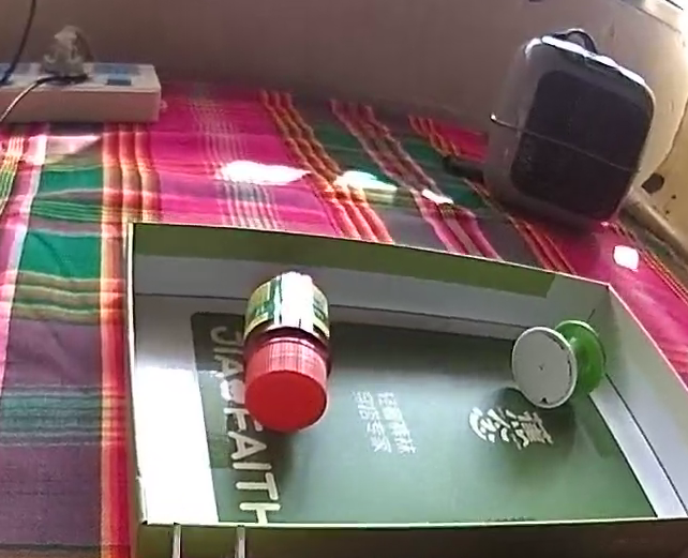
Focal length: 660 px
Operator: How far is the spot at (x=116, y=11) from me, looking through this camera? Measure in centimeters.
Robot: 53.9 centimeters
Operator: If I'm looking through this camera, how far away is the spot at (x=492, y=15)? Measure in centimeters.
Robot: 61.8 centimeters
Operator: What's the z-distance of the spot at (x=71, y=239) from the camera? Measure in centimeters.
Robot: 29.1 centimeters
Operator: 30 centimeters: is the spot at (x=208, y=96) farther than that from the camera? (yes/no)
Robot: yes
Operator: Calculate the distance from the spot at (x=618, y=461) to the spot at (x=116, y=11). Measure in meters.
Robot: 0.523 meters
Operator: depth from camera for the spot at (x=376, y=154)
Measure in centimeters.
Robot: 50.2 centimeters
